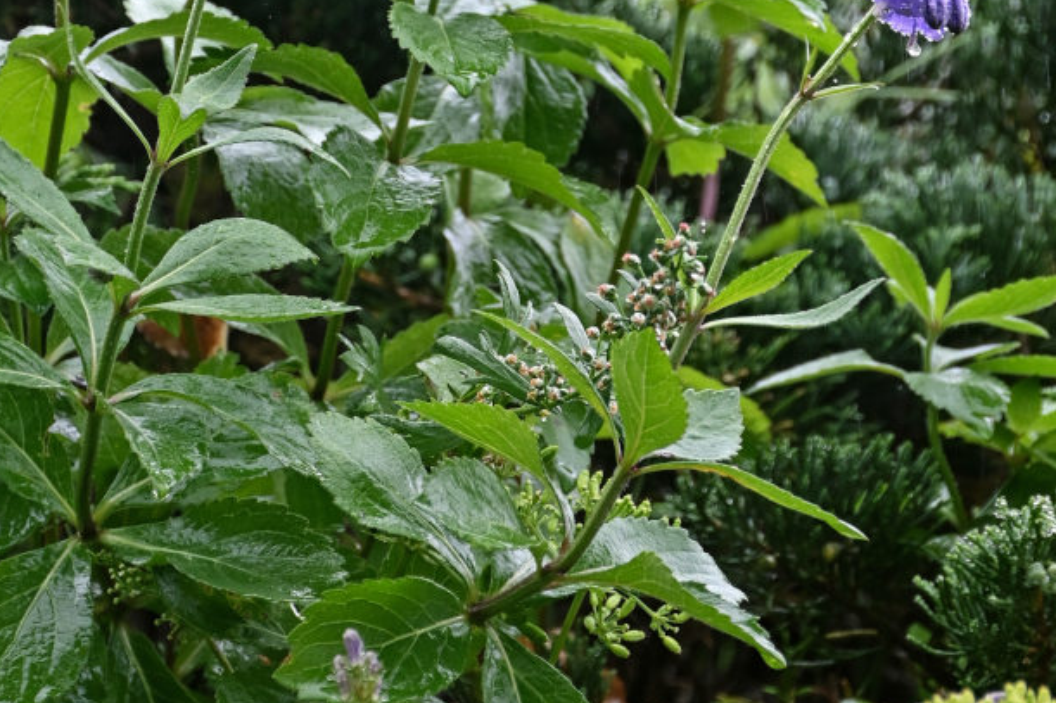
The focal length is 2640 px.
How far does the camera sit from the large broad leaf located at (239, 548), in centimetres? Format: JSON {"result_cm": 57.4}
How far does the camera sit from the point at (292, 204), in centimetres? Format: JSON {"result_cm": 66.0}
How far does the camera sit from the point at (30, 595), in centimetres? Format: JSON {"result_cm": 57.3}
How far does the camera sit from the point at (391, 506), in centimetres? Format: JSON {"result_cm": 55.8}
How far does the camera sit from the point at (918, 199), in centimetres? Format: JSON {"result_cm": 84.9}
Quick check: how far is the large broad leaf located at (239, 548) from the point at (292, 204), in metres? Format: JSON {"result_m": 0.114}
